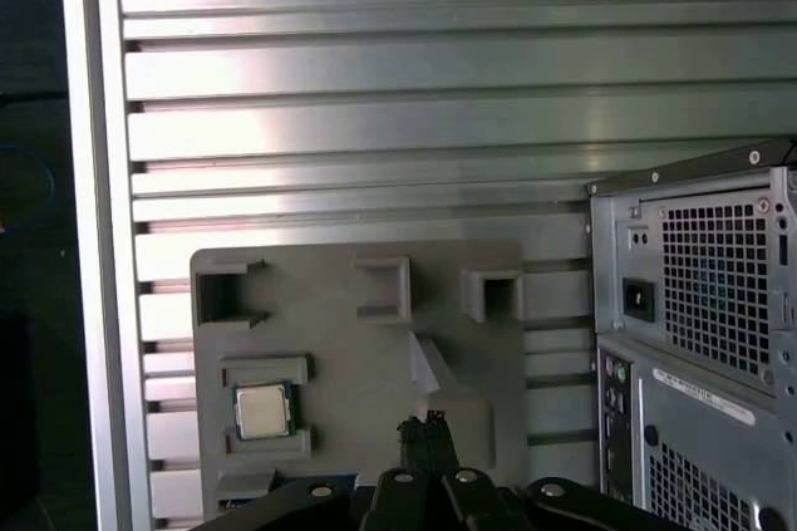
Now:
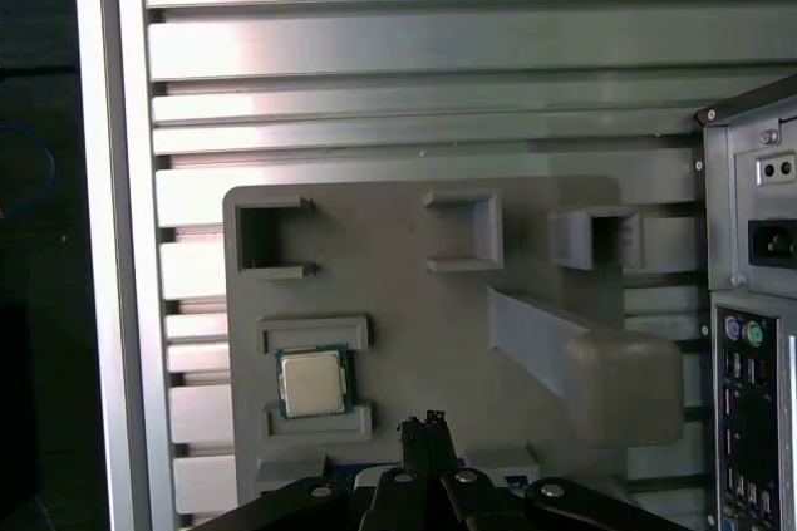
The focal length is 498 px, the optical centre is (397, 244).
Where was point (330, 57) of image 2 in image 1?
[280, 140]
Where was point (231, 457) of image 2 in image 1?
[197, 471]
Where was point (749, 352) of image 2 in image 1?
[619, 387]
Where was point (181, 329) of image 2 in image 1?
[157, 365]
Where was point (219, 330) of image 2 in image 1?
[189, 366]
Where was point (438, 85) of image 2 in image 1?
[370, 163]
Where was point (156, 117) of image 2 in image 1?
[135, 190]
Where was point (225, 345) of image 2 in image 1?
[193, 379]
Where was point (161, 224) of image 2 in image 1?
[139, 279]
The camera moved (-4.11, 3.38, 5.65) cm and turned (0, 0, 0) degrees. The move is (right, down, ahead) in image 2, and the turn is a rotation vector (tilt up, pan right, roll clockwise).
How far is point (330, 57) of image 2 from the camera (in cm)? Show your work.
In image 1: (280, 140)
Lens distortion: small
With the camera's turn undone = (280, 140) rotated by (0, 0, 0) degrees = (280, 140)
Disparity in y = 140 − 57 = 83 px
Pixels from centre = 140 − 244 = -104 px
Depth = (focal length × move down − pixels from centre × move ahead) ÷ disparity = (498 × 3.38 − (-104) × 5.65) ÷ 83 = (1683.24 − (-587.6)) ÷ 83 = 2270.84 ÷ 83 = 27.4 cm
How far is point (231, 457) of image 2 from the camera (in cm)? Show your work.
In image 1: (197, 471)
Lens distortion: small
With the camera's turn undone = (197, 471) rotated by (0, 0, 0) degrees = (197, 471)
Disparity in x = 197 − 231 = -34 px
Pixels from centre = 197 − 397 = -200 px
Depth = (focal length × move right − pixels from centre × move ahead) ÷ disparity = (498 × (-4.11) − (-200) × 5.65) ÷ (-34) = (-2046.78 − (-1130)) ÷ (-34) = -916.78 ÷ (-34) = 27.0 cm
